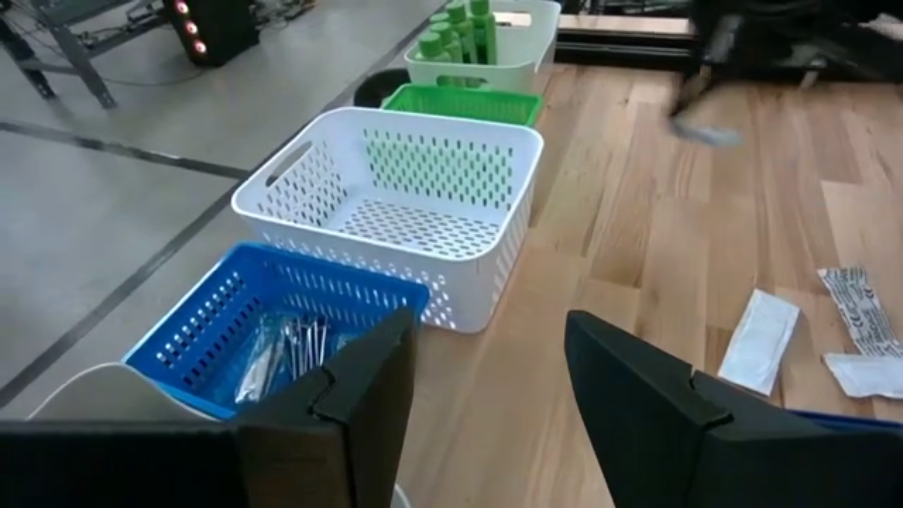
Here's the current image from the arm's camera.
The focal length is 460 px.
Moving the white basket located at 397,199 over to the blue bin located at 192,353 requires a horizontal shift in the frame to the left.
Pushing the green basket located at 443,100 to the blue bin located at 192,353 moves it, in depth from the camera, closer
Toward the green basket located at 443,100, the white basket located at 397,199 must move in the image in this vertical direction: up.
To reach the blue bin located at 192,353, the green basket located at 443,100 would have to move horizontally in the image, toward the left.
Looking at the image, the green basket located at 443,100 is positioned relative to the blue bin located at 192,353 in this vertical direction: up.
